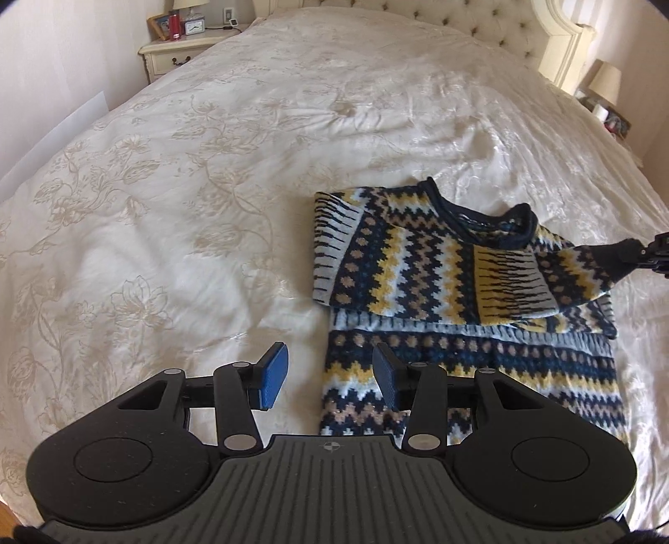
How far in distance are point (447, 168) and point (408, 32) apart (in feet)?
3.23

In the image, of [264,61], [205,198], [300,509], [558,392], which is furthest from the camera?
[264,61]

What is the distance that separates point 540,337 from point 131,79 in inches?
75.02

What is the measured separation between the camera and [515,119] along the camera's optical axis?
2.245 feet

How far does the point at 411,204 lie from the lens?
0.39m

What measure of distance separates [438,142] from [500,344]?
1.250ft

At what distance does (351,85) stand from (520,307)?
1.916 feet

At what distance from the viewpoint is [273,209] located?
357 millimetres

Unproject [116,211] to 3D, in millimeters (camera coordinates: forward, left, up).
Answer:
(313, 267, 85)

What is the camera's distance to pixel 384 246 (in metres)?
0.34

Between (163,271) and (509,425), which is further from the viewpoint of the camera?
(163,271)

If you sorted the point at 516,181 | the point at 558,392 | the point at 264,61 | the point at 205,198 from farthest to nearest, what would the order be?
1. the point at 264,61
2. the point at 516,181
3. the point at 205,198
4. the point at 558,392

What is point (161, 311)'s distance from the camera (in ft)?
0.89

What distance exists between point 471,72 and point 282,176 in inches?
38.06

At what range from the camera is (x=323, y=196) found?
0.36m

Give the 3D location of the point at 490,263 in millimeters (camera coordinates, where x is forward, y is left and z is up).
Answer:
(336, -188, 20)

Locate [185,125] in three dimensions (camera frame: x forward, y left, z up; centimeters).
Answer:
(44.4, 24.9, 26.3)

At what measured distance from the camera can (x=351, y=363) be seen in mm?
257

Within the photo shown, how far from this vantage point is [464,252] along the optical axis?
13.48 inches

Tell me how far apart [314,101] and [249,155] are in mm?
221

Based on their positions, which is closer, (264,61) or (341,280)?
(341,280)

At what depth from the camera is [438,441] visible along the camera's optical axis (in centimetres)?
6.1

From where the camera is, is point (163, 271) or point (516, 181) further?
point (516, 181)
